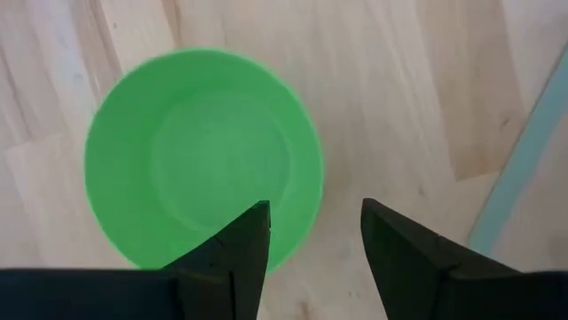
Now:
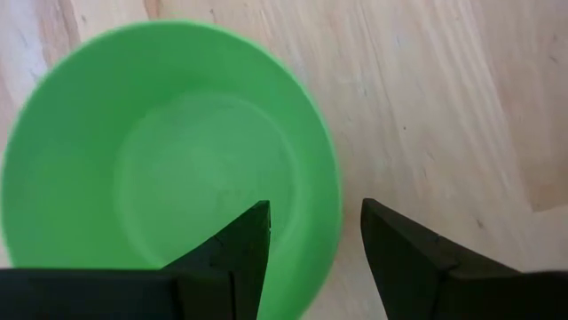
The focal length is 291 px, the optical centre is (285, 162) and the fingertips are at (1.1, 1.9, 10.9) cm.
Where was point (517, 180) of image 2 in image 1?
[448, 159]
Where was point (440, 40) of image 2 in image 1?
[399, 56]
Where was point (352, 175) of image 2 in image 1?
[330, 154]
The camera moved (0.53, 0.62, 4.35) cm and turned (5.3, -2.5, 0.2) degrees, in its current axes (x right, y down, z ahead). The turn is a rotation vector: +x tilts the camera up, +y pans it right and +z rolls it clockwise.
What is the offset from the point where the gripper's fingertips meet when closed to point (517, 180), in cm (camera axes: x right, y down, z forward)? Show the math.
Same point in image 1: (448, 159)
Lens distortion: small
Without the rotation = (448, 159) rotated by (-5.3, 2.5, -0.2) degrees = (466, 186)
Shift in x = 466 - 517 = -51 px
Pixels from centre = 466 - 285 = 181 px
Depth = (focal length * move right - pixels from centre * move ahead) / shift = (291 * 0.53 - 181 * 4.35) / (-51) = (154.23 - 787.35) / (-51) = -633.12 / (-51) = 12.4 cm
Right of the camera: about 10.1 cm
Down from the camera: about 0.8 cm
From the fingertips = (right, down, depth) - fingertips = (10.1, 0.8, 12.4) - (1.1, 1.9, 10.9) = (9.0, -1.1, 1.5) cm
Would the fingertips close on that exact spot? no
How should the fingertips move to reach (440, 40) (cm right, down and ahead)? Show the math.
Same point in image 1: (399, 56)
Lens distortion: small
Without the rotation = (399, 56) rotated by (-5.3, 2.5, -0.2) degrees = (410, 84)
Shift in y = 84 - 40 = 44 px
Pixels from centre = 84 - 162 = -78 px
Depth = (focal length * move down - pixels from centre * move ahead) / shift = (291 * 0.62 - (-78) * 4.35) / 44 = (180.42 - (-339.3)) / 44 = 519.72 / 44 = 11.8 cm
Right of the camera = (x - centre x) * depth / focal length = (440 - 285) * 11.8 / 291 = 6.3 cm
Down from the camera = (y - centre y) * depth / focal length = (40 - 162) * 11.8 / 291 = -4.9 cm
From the fingertips = (right, down, depth) - fingertips = (6.3, -4.9, 11.8) - (1.1, 1.9, 10.9) = (5.2, -6.8, 0.9) cm
Would the fingertips close on that exact spot? no
